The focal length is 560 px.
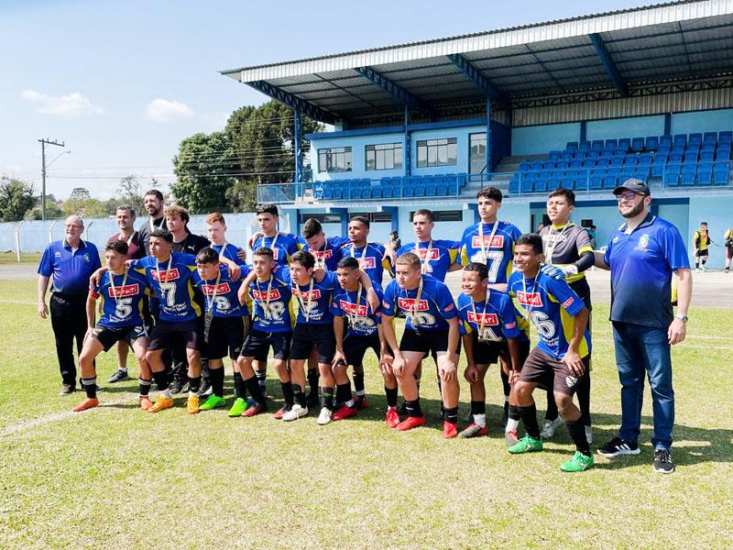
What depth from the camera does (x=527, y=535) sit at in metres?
3.65

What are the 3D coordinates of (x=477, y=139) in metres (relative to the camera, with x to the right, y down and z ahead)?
(6.67, -8.10, 33.62)

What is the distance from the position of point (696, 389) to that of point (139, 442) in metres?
6.35

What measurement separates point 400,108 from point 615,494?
35.5 metres

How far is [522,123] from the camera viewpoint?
3478 cm

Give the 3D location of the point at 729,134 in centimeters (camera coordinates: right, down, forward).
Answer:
(1856, -718, 2867)

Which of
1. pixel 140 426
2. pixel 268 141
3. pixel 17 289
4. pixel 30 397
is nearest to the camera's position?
pixel 140 426

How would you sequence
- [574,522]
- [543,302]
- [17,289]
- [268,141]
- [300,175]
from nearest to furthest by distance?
[574,522] < [543,302] < [17,289] < [300,175] < [268,141]

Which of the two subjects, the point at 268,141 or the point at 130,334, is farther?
the point at 268,141

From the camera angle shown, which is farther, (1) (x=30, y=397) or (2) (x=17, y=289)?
(2) (x=17, y=289)

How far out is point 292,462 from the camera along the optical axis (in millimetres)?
4910

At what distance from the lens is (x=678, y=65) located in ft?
91.4

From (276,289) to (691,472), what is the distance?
4.28 metres

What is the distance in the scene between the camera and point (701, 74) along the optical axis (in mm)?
29047

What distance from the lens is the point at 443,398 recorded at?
5570mm

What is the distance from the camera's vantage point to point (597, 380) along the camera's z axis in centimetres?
740

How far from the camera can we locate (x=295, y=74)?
30.9 meters

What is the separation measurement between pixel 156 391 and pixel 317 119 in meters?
34.1

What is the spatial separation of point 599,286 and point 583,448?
15453 mm

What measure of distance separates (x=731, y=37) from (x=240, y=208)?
46.1 metres

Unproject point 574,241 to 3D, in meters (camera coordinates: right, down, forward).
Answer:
(1.94, -0.31, 5.24)

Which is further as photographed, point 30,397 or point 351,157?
point 351,157

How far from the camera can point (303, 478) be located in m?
4.58
